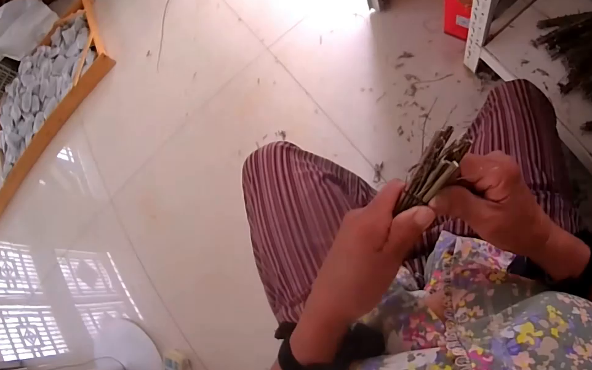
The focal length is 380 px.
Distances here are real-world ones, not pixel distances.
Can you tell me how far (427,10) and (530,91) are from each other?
28.54 inches

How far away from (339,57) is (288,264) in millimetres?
825

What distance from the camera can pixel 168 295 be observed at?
1174 millimetres

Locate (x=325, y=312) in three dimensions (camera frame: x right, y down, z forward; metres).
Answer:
(0.020, 0.096, 0.273)

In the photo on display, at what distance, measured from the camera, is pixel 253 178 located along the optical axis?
611 mm

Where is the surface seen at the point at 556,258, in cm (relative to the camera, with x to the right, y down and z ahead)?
(21.4, 6.7, 25.8)

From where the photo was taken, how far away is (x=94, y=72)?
4.897 feet

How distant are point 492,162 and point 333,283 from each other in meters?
0.148

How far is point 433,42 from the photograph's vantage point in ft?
3.507

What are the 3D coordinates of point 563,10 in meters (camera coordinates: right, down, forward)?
(0.747, -0.486, 0.785)

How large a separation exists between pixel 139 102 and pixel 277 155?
1013 mm

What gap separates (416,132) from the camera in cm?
104.0

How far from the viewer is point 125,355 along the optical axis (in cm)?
119.5

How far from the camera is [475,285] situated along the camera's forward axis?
306 millimetres

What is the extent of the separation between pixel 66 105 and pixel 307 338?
1713mm

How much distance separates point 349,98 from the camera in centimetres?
111.4

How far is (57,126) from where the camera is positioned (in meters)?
1.575

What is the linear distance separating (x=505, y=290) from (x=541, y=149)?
269 mm
